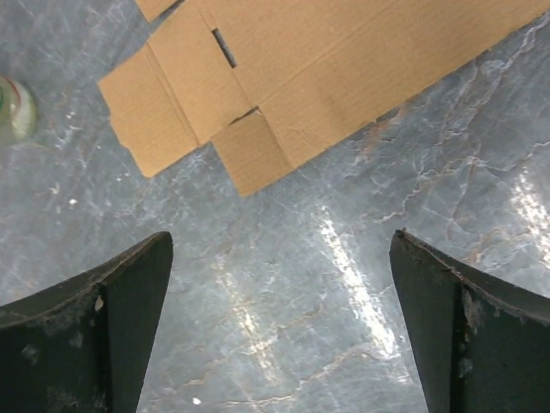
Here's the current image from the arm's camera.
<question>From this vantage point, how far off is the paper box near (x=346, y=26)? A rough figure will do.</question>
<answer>about 22 cm</answer>
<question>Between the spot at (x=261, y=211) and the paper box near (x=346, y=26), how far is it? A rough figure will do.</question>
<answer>about 13 cm</answer>
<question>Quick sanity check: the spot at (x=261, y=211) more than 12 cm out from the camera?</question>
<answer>yes</answer>
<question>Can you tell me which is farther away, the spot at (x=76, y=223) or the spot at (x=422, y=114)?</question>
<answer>the spot at (x=76, y=223)</answer>
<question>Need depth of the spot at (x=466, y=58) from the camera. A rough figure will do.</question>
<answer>about 19 cm</answer>
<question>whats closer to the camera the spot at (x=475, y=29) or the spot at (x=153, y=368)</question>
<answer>the spot at (x=475, y=29)</answer>
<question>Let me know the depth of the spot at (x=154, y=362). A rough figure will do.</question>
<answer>about 34 cm</answer>
